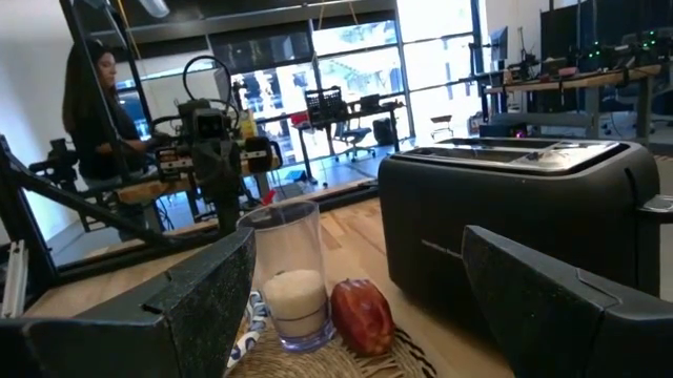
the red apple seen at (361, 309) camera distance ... 327 mm
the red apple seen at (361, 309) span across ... 56 mm
